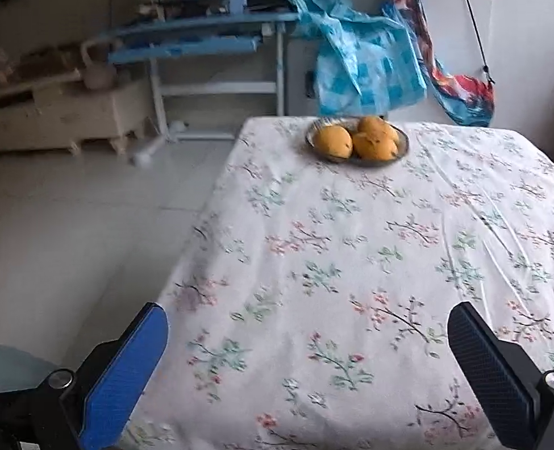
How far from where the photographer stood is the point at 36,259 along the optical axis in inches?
37.11

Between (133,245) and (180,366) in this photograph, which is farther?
(133,245)

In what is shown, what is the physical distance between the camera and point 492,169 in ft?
1.401

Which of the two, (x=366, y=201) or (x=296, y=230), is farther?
(x=366, y=201)

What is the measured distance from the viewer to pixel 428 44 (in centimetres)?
109.4

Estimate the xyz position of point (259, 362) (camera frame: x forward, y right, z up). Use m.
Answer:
(0.215, -0.012, -0.089)

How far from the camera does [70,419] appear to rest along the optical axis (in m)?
0.058

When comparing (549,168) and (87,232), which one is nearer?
(549,168)

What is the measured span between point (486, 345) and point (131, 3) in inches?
75.42

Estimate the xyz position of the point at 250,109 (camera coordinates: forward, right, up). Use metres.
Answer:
(1.617, -0.131, 0.550)

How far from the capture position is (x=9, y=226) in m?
1.099

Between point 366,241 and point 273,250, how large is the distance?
8.6cm

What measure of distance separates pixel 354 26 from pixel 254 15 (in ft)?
1.298

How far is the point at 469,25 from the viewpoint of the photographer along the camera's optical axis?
1.049 metres

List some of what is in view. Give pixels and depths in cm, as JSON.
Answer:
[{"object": "blue desk", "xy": [194, 36], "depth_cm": 107.6}, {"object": "floral cloth", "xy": [392, 270], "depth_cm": 28.5}]

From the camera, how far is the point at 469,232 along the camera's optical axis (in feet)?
1.049

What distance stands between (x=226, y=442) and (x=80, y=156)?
5.661 feet

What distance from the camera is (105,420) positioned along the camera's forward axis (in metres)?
0.069
